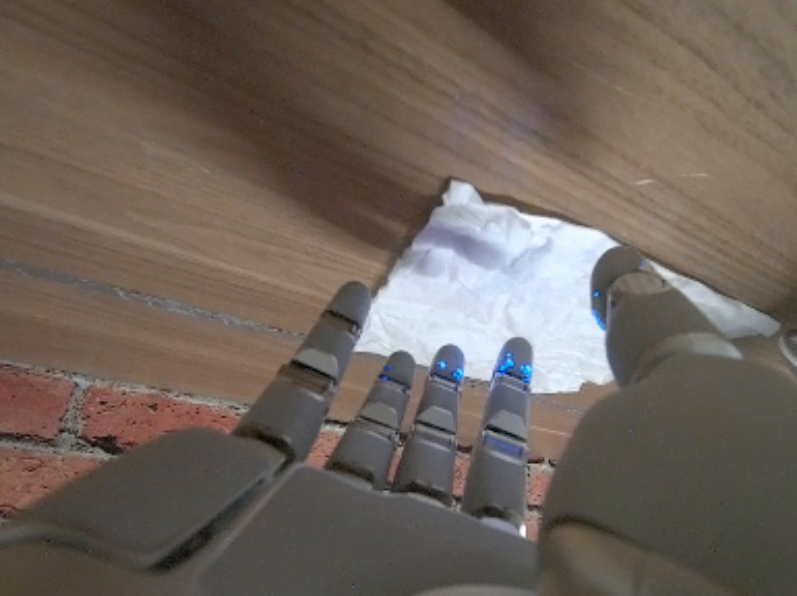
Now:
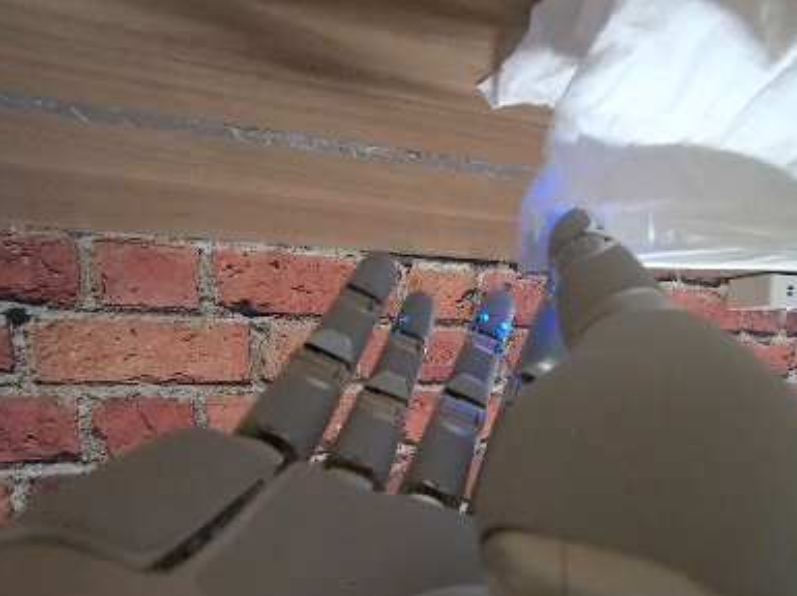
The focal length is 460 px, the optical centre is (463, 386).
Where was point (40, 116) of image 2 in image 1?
out of view
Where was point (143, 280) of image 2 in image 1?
[2, 405]
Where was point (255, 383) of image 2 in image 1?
hidden
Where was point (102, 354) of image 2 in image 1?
out of view
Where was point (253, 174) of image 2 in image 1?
[136, 326]
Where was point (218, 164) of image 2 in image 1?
[104, 313]
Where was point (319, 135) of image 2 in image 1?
[196, 305]
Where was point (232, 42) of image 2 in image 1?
[123, 237]
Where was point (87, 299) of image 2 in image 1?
out of view
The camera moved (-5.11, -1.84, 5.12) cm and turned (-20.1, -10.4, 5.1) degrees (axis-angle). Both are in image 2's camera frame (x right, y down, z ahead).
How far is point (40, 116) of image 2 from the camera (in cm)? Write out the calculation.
In image 1: out of view, so can't triangulate
Depth ≈ 21.3 cm
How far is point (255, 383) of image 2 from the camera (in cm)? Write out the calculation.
In image 1: hidden, so can't triangulate
Depth ≈ 48.2 cm
